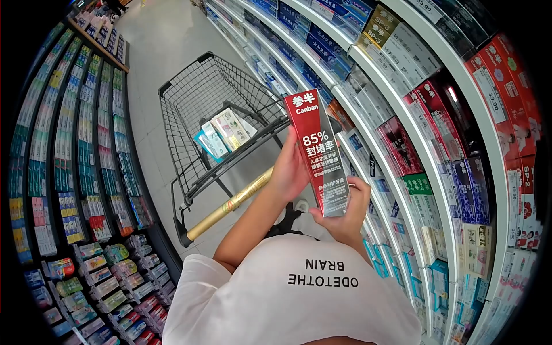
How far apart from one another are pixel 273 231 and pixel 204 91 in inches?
39.84

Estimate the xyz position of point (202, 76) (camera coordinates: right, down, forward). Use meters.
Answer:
(-0.454, -0.617, 0.858)

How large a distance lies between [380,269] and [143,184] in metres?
2.253

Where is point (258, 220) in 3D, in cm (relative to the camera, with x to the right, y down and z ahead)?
(-3.5, 7.4, 30.9)

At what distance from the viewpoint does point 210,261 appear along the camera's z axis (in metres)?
0.245

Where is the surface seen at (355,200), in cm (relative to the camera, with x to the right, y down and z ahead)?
(12.3, 3.4, 26.2)

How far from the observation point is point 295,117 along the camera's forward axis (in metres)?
0.253

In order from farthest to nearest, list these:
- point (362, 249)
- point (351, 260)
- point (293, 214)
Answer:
point (293, 214), point (362, 249), point (351, 260)

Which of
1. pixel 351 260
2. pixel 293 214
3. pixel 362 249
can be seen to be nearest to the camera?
pixel 351 260

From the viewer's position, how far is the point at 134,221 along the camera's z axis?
1.035m

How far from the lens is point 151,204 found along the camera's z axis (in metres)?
1.352

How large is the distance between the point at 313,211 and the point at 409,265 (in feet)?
3.055

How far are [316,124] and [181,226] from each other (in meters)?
0.430

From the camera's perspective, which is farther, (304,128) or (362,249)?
(362,249)

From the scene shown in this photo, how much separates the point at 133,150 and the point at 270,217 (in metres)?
1.875

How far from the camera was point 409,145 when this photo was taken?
42.3 cm

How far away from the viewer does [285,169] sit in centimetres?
27.4

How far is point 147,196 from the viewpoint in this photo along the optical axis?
1.341 metres

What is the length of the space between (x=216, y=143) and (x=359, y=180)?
2.551ft

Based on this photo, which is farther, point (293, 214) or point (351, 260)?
point (293, 214)

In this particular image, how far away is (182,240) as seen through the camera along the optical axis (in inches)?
15.22

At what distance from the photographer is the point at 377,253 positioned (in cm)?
106.8

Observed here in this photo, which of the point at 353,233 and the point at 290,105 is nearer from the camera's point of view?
the point at 290,105
